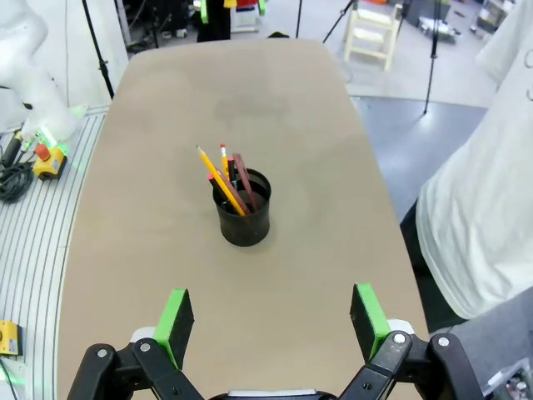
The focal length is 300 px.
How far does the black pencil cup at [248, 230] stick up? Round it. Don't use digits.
Ten centimetres
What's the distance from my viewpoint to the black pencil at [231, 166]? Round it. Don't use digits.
Forty-three centimetres
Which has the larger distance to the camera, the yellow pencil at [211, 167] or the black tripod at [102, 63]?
The black tripod
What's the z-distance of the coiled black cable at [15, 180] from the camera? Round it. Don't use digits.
Seventy centimetres
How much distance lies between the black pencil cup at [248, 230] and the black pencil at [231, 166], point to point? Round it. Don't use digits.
Ten centimetres
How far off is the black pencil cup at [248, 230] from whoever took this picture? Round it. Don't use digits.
Forty-four centimetres
